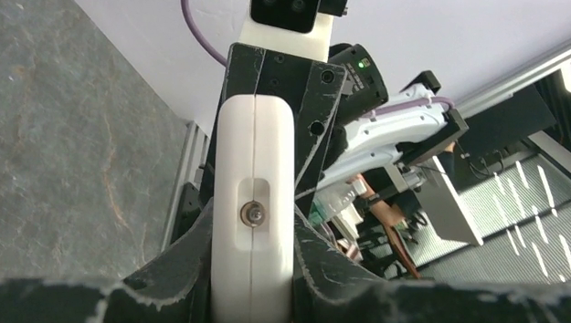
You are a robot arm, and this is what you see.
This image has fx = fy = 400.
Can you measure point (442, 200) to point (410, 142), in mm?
624
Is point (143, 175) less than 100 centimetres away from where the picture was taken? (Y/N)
Y.
